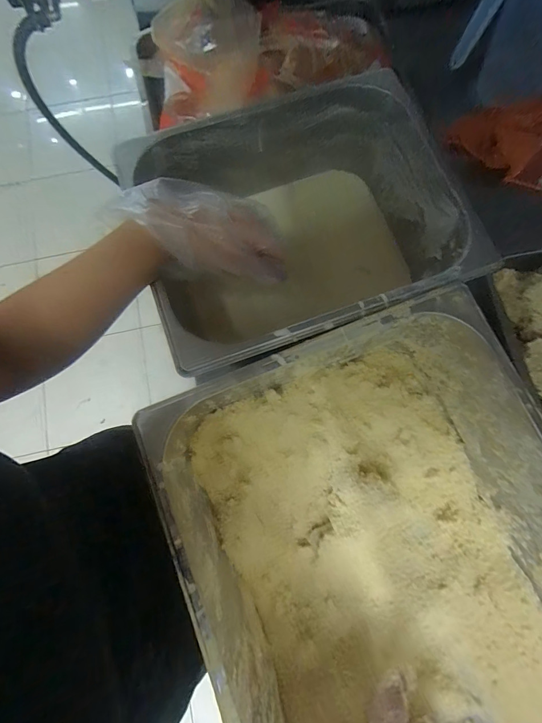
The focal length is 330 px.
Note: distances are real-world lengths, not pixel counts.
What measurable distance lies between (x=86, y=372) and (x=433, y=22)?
1.357 meters

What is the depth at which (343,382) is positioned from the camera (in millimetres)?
370

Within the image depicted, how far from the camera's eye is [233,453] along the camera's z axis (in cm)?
34.3

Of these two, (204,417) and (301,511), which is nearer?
(204,417)

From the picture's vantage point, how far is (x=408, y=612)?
36.2 centimetres

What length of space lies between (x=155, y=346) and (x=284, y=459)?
1074mm

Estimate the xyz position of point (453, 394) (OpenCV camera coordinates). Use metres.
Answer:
(0.197, 0.035, 0.354)

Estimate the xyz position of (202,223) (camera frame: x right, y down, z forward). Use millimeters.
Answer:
(-58, -116, 272)

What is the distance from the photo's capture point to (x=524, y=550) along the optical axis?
0.341 meters

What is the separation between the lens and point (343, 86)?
13.73 inches

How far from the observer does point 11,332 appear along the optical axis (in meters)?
0.290

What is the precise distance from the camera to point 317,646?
34.0 cm

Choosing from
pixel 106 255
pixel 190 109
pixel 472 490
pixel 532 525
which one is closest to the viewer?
pixel 106 255

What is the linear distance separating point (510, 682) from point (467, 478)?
8.19 inches

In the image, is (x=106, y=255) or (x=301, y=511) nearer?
(x=106, y=255)

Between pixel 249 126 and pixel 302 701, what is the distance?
22.83 inches

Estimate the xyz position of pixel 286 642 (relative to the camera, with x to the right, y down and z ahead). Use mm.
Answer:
(16, 285, 342)

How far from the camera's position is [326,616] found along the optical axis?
0.354 metres

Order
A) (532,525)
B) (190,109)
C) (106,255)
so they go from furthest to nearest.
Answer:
(190,109) > (532,525) > (106,255)

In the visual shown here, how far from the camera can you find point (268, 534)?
35.3cm

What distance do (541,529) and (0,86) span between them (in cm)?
133.4

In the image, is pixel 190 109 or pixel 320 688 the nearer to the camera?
pixel 320 688

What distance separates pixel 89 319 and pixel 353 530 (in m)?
0.338
